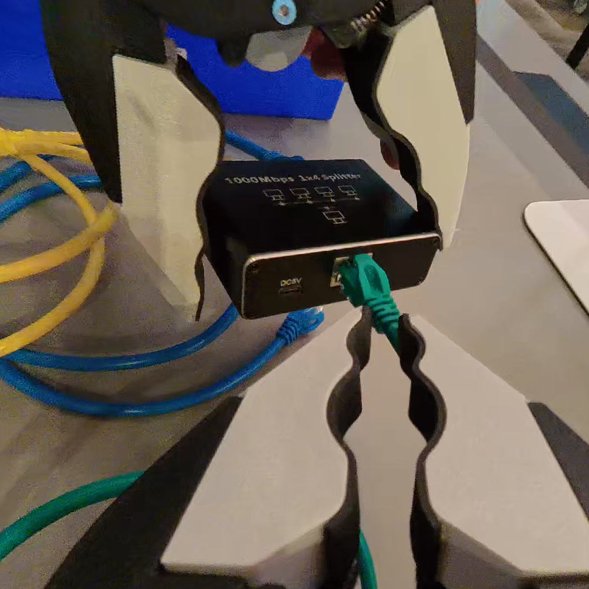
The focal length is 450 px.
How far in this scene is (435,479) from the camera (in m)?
0.070

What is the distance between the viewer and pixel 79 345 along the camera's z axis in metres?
0.237

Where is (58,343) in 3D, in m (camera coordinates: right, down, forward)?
(-0.106, 0.026, 0.236)

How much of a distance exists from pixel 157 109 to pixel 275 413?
0.094 metres

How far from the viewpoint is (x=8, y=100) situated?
0.335m

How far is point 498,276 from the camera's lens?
1.060 feet

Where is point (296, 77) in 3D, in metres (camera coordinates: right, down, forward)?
(0.007, -0.152, 0.358)

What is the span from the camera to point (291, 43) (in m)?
0.160

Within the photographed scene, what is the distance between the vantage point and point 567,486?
64 mm

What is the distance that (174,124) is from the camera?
14.5cm

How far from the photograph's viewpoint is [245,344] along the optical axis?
0.251 metres

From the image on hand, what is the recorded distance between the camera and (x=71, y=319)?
0.245m

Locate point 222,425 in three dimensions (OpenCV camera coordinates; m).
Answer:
(-0.013, 0.026, 0.090)
